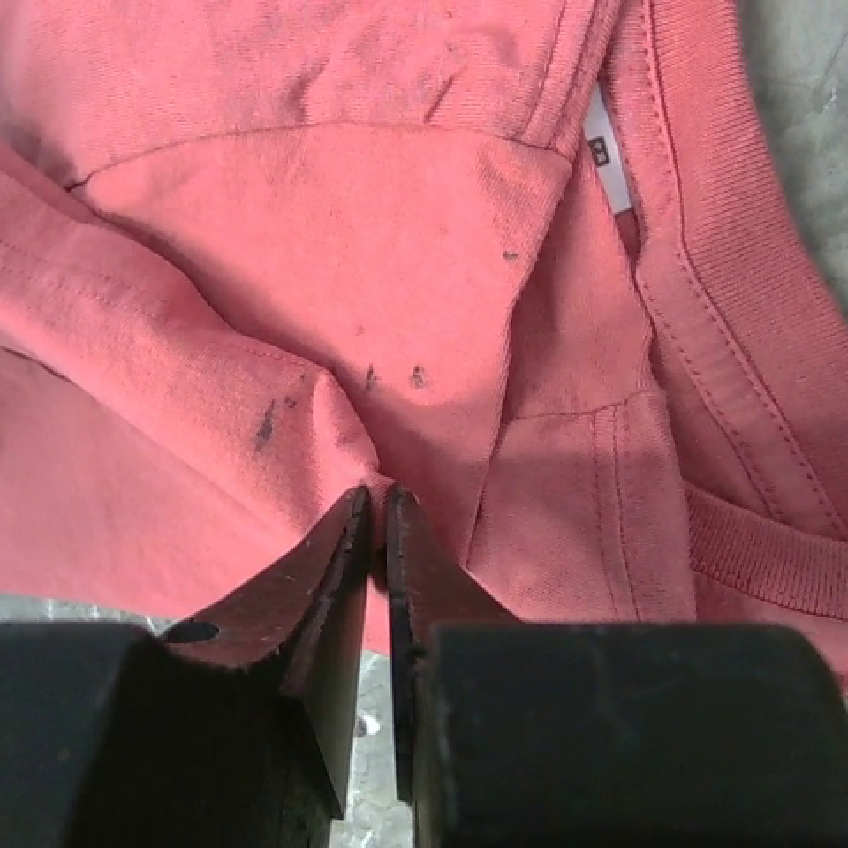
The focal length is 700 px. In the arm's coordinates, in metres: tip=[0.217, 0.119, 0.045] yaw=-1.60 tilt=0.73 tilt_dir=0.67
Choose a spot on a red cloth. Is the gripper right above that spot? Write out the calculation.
Red cloth: at (249, 260)
Going straight down, the gripper lands at: (384, 501)
Error right in the image ≈ -0.048 m
Error up in the image ≈ 0.047 m
Image right, in the arm's axes = (cos(yaw), sin(yaw)) = (cos(-1.60), sin(-1.60)) = (-0.029, -1.000)
Image up, in the arm's axes = (-sin(yaw), cos(yaw)) = (1.000, -0.029)
Move = error right * image right + error up * image up = -0.048 * (-0.029, -1.000) + 0.047 * (1.000, -0.029) = (0.048, 0.047) m
New position = tip + move = (0.217, 0.119) + (0.048, 0.047) = (0.265, 0.166) m
Distance to move = sqrt(0.048^2 + 0.047^2) = 0.067 m
Lined up (within 0.02 m)? 0.067 >= 0.02, so no
